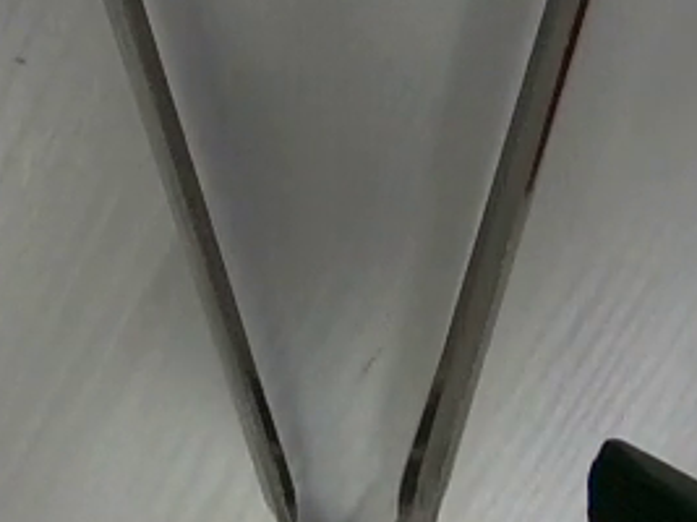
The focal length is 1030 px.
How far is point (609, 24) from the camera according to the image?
0.611 ft

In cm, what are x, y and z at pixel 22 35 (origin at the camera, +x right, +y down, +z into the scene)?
(-5.8, -3.9, 18.1)

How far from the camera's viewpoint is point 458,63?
0.187 m

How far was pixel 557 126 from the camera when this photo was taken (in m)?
0.190

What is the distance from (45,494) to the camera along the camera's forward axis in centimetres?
20.2

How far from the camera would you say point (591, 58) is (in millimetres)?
188

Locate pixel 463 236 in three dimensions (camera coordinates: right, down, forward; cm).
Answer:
(2.1, -0.4, 19.4)

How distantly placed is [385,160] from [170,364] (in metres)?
0.056

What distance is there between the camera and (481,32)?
7.30 inches

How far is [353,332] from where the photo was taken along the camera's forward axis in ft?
0.648

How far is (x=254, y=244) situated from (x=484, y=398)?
0.054 m

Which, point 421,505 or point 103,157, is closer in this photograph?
point 103,157

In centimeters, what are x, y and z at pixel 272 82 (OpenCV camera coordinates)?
(-1.4, -3.1, 18.6)

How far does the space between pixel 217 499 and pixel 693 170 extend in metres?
0.111

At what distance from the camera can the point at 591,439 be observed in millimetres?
205

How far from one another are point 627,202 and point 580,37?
0.031m

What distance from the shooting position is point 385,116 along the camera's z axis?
0.188 m

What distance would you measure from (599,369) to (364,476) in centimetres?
5.1

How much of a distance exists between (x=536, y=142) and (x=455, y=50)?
0.022 m
